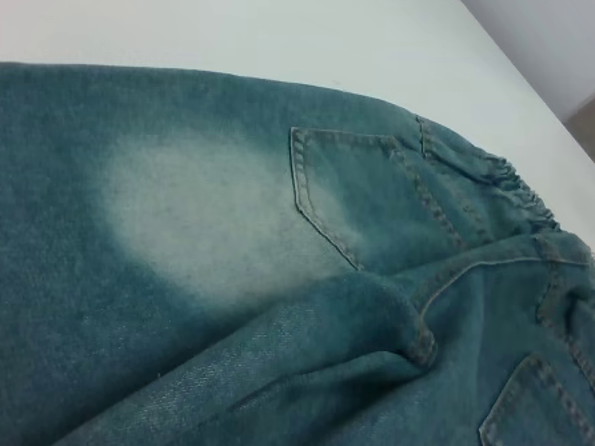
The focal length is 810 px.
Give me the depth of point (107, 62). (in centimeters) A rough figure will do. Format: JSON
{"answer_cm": 38}
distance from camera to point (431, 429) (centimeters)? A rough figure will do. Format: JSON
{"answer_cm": 34}
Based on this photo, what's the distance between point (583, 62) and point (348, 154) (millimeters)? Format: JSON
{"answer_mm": 514}
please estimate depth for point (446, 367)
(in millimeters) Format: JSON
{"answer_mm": 352}
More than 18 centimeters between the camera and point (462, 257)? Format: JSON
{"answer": true}
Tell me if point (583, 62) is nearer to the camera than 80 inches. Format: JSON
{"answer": true}
